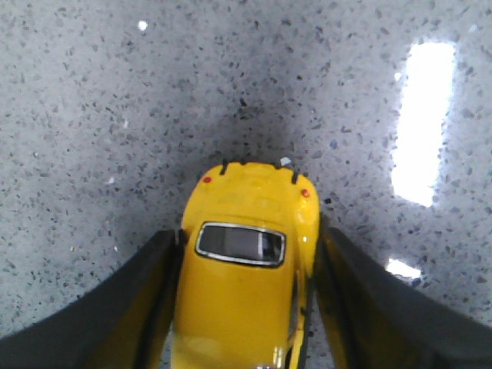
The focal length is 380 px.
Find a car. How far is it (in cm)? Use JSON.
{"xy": [251, 215], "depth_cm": 11.3}
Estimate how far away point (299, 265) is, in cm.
11.5
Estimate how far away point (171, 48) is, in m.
0.14
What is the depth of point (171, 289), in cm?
11.0
